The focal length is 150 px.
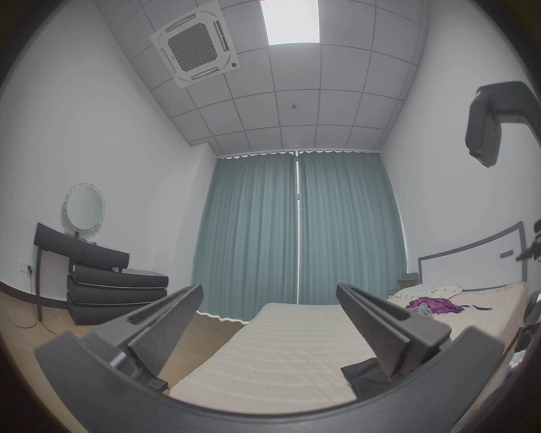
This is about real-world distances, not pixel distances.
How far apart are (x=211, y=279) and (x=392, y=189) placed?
330.7 cm

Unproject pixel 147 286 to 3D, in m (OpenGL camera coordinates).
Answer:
(-1.421, -0.805, -1.282)

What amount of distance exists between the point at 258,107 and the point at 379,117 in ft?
6.115

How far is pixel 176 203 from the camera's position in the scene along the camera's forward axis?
6.694ft

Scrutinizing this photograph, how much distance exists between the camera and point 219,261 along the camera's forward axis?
209.9 cm

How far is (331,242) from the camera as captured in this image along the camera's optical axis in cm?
195.1

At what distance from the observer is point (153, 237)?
1748mm

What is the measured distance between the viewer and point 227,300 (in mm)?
1879

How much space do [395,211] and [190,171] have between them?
136.50 inches

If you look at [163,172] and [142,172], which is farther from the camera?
[163,172]

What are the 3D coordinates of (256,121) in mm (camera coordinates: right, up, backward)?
(-223, 1504, -2050)

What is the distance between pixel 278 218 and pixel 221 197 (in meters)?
1.095

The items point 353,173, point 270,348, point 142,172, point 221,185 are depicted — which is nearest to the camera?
point 270,348

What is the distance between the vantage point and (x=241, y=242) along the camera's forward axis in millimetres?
2154

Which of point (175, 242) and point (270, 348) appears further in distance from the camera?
point (175, 242)

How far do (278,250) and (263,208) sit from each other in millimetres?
689

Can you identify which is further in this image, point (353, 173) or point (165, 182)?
point (353, 173)

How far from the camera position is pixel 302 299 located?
175.1cm

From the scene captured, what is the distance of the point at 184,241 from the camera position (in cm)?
196.1

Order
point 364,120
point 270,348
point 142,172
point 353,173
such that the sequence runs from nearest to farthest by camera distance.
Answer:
point 270,348 < point 142,172 < point 364,120 < point 353,173

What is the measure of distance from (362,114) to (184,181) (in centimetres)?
302.5

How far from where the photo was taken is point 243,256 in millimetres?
2079

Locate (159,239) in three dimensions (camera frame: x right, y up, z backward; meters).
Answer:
(-1.646, -0.337, -1.848)
